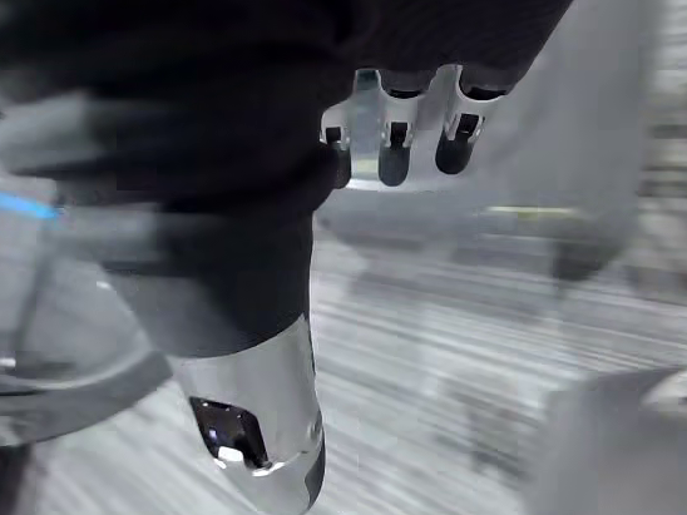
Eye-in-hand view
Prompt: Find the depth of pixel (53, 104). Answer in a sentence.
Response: The range from the camera to pixel (53, 104) is 4.3 cm.

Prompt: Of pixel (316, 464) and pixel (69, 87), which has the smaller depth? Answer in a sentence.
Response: Looking at pixel (316, 464) and pixel (69, 87), the camera sits closer to pixel (69, 87).

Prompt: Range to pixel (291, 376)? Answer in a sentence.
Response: From the lens, pixel (291, 376) is about 7.1 cm away.

